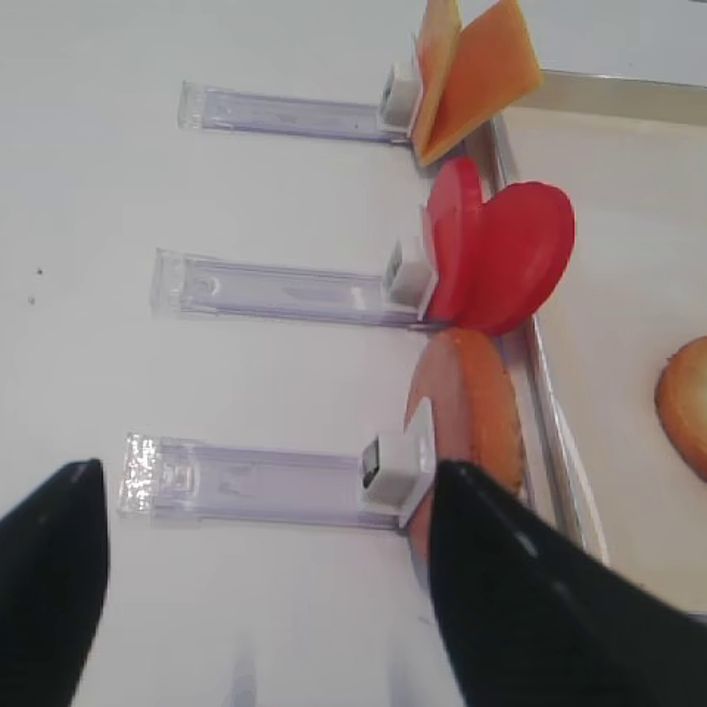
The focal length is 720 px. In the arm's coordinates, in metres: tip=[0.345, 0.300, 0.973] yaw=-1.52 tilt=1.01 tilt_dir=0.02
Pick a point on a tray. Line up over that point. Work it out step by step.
Tray: pixel (617, 442)
Where the gripper would land: (241, 701)
Offset right in the image: about 0.188 m
Offset up in the image: about 0.117 m
Image right, in the arm's axes = (cos(yaw), sin(yaw)) = (cos(-1.52), sin(-1.52)) = (0.051, -0.999)
Image up, in the arm's axes = (-sin(yaw), cos(yaw)) = (0.999, 0.051)
Move = offset right * image right + offset up * image up = 0.188 * (0.051, -0.999) + 0.117 * (0.999, 0.051) = (0.126, -0.182) m
Goal = tip + move = (0.345, 0.300) + (0.126, -0.182) = (0.471, 0.118) m
Length of the move = sqrt(0.126^2 + (-0.182)^2) = 0.221 m
Lined up already (within 0.02 m)? 0.221 >= 0.02, so no
